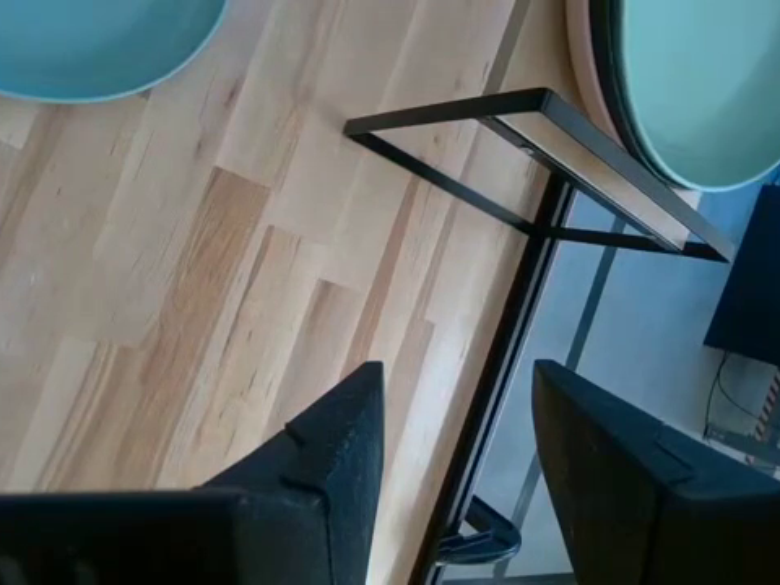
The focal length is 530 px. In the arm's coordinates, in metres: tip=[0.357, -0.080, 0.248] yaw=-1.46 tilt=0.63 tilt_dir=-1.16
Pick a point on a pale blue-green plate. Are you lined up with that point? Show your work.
Pale blue-green plate: pixel (67, 51)
Spot straight below the gripper: (187, 258)
Error right in the picture ≈ -0.051 m
Error up in the picture ≈ 0.109 m
Picture right, in the arm's axes = (cos(yaw), sin(yaw)) = (cos(-1.46), sin(-1.46)) = (0.111, -0.994)
Picture up, in the arm's axes = (-sin(yaw), cos(yaw)) = (0.994, 0.111)
Move = error right · picture right + error up · picture up = -0.051 · (0.111, -0.994) + 0.109 · (0.994, 0.111) = (0.103, 0.063) m
Goal = tip + move = (0.357, -0.080) + (0.103, 0.063) = (0.460, -0.017) m
Distance to move = √(0.103² + 0.063²) = 0.121 m
Lined up (within 0.02 m)? 0.121 ≥ 0.02, so no
